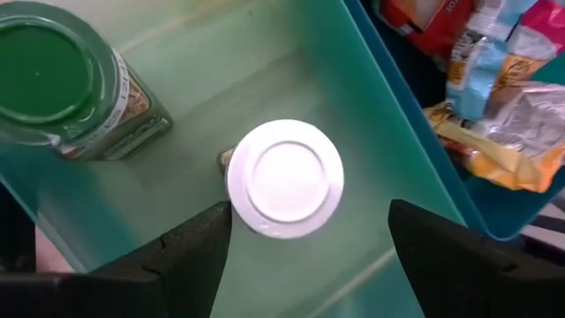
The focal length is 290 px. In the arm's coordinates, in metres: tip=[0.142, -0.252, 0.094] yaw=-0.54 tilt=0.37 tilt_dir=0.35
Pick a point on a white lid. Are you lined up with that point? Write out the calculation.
White lid: pixel (285, 170)
Where the gripper would land: (310, 210)
Gap right in the picture ≈ -0.009 m
Gap up in the picture ≈ 0.015 m
Picture right, in the arm's axes = (cos(yaw), sin(yaw)) = (cos(-0.54), sin(-0.54)) = (0.858, -0.514)
Picture up, in the arm's axes = (-sin(yaw), cos(yaw)) = (0.514, 0.858)
Move = gap right * picture right + gap up * picture up = -0.009 * (0.858, -0.514) + 0.015 * (0.514, 0.858) = (0.000, 0.017) m
Goal = tip + move = (0.142, -0.252) + (0.000, 0.017) = (0.142, -0.235) m
Distance to move = sqrt(0.000^2 + 0.017^2) = 0.017 m
Lined up (within 0.02 m)? 0.017 < 0.02, so yes
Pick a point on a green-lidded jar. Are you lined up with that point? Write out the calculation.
Green-lidded jar: pixel (81, 109)
Where the gripper would land: (310, 210)
Gap right in the picture ≈ -0.077 m
Gap up in the picture ≈ 0.038 m
Picture right, in the arm's axes = (cos(yaw), sin(yaw)) = (cos(-0.54), sin(-0.54)) = (0.858, -0.514)
Picture up, in the arm's axes = (-sin(yaw), cos(yaw)) = (0.514, 0.858)
Move = gap right * picture right + gap up * picture up = -0.077 * (0.858, -0.514) + 0.038 * (0.514, 0.858) = (-0.047, 0.072) m
Goal = tip + move = (0.142, -0.252) + (-0.047, 0.072) = (0.095, -0.180) m
Distance to move = sqrt((-0.047)^2 + 0.072^2) = 0.086 m
Lined up (within 0.02 m)? 0.086 >= 0.02, so no
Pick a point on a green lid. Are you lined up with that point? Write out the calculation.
Green lid: pixel (46, 75)
Where the gripper would land: (310, 210)
Gap right in the picture ≈ -0.086 m
Gap up in the picture ≈ 0.048 m
Picture right, in the arm's axes = (cos(yaw), sin(yaw)) = (cos(-0.54), sin(-0.54)) = (0.858, -0.514)
Picture up, in the arm's axes = (-sin(yaw), cos(yaw)) = (0.514, 0.858)
Move = gap right * picture right + gap up * picture up = -0.086 * (0.858, -0.514) + 0.048 * (0.514, 0.858) = (-0.049, 0.085) m
Goal = tip + move = (0.142, -0.252) + (-0.049, 0.085) = (0.093, -0.167) m
Distance to move = sqrt((-0.049)^2 + 0.085^2) = 0.098 m
Lined up (within 0.02 m)? 0.098 >= 0.02, so no
